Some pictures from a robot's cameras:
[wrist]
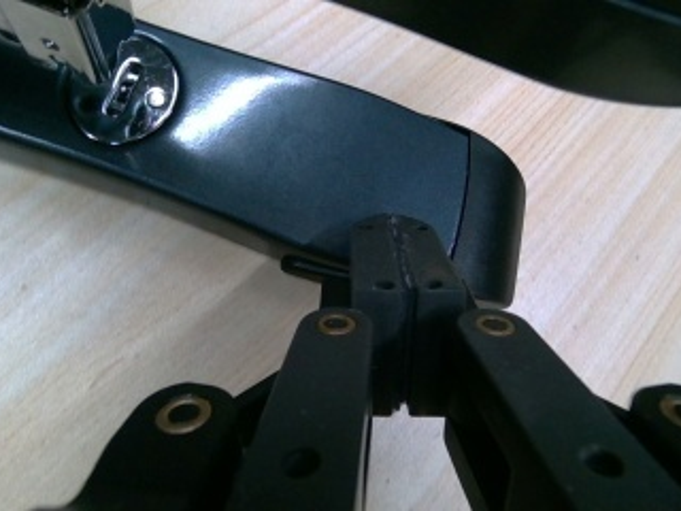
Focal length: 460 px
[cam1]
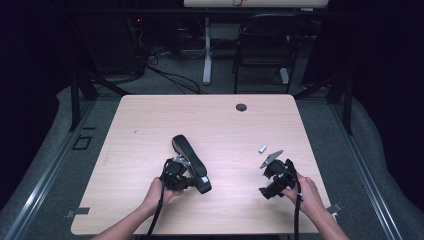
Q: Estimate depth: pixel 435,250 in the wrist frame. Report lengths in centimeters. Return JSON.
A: {"value_cm": 9.1}
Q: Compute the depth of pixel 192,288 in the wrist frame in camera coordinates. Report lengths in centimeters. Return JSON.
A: {"value_cm": 11.1}
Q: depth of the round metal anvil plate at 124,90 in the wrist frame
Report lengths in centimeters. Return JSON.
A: {"value_cm": 10.8}
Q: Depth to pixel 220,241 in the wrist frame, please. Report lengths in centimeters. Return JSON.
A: {"value_cm": 11.6}
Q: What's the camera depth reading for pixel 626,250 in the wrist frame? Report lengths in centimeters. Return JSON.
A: {"value_cm": 14.4}
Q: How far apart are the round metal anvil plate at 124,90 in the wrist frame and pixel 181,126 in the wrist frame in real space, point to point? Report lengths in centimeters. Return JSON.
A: {"value_cm": 1.9}
